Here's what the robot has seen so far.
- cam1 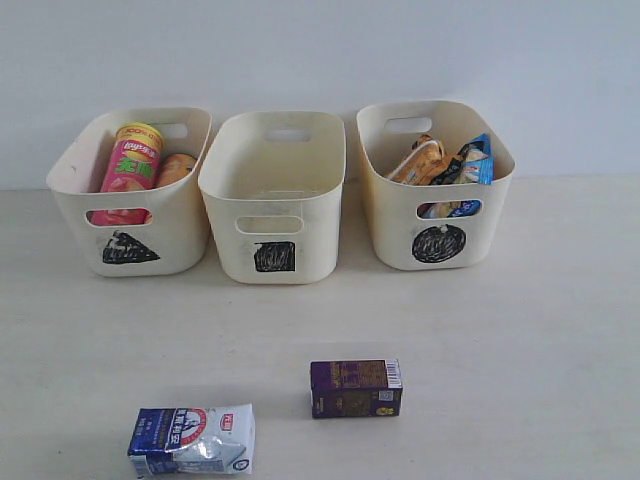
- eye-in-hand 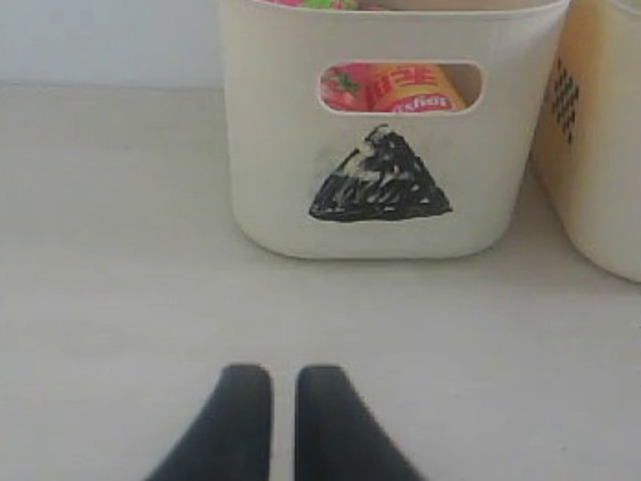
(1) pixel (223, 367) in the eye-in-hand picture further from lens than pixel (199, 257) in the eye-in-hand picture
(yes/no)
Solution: no
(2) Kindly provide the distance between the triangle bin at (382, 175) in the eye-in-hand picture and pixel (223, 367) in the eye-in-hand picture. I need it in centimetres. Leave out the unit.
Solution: 12.4
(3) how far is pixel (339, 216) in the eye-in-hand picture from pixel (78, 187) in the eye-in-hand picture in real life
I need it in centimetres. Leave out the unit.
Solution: 17.9
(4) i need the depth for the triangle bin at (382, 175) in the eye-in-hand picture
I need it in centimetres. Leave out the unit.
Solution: 45.4
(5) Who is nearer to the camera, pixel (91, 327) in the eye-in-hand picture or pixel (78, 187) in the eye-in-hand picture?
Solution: pixel (91, 327) in the eye-in-hand picture
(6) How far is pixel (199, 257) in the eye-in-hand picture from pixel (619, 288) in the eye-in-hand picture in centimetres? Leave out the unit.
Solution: 22.5
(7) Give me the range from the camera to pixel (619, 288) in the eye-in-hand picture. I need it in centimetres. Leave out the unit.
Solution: 48.7
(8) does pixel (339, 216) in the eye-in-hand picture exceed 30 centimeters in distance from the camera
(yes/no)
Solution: yes
